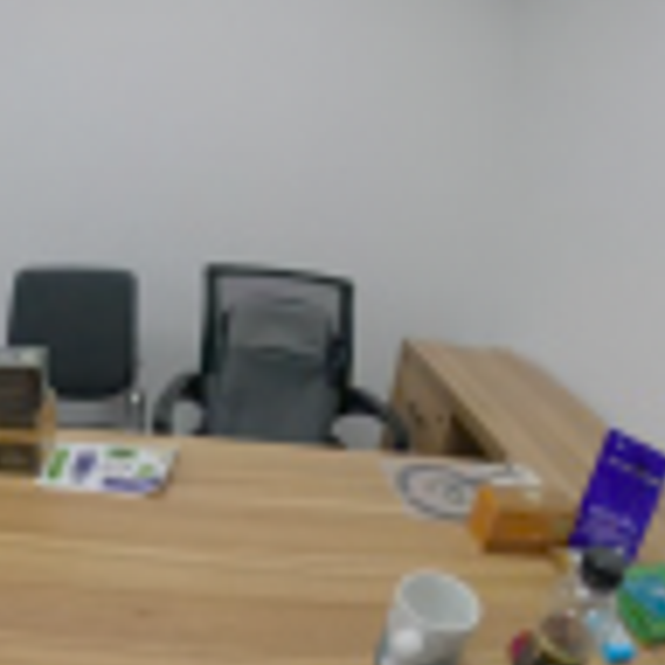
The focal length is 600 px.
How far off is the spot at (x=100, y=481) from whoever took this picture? 2.6 ft.
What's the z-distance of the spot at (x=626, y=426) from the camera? 4.8 ft.
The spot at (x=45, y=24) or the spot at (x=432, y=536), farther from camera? The spot at (x=45, y=24).
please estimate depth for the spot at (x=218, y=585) 2.0 ft.
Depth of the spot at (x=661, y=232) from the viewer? 4.5 ft.
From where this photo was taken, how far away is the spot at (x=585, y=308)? 5.5 ft.
